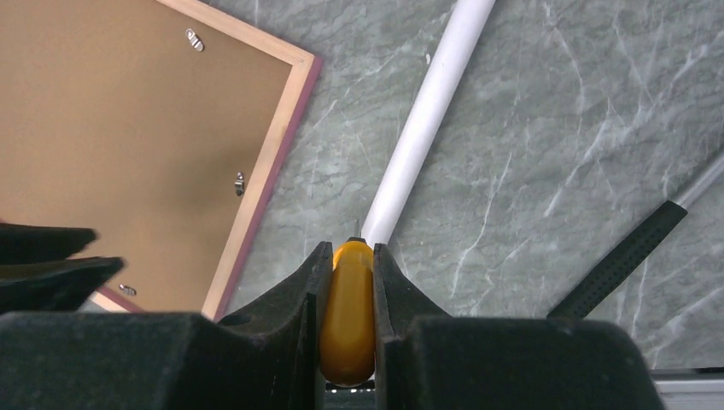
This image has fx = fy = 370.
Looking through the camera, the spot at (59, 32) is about 36.9 cm away.
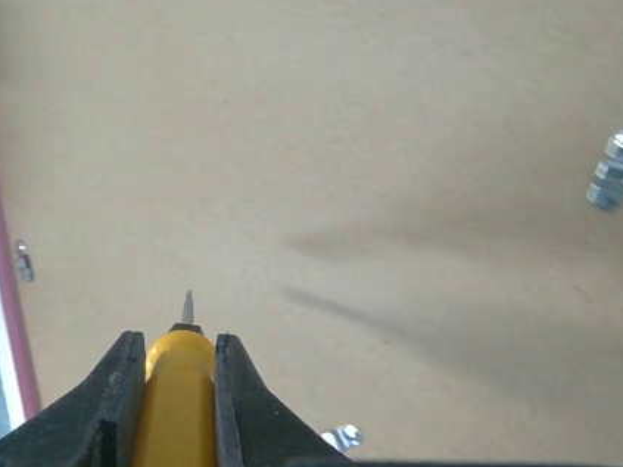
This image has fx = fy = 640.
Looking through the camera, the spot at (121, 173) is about 29.1 cm away.
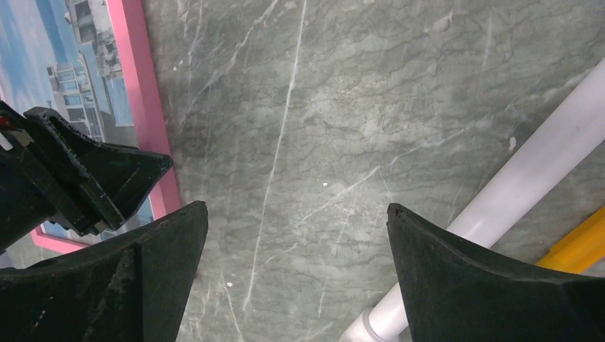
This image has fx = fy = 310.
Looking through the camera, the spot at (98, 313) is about 7.3 cm away.
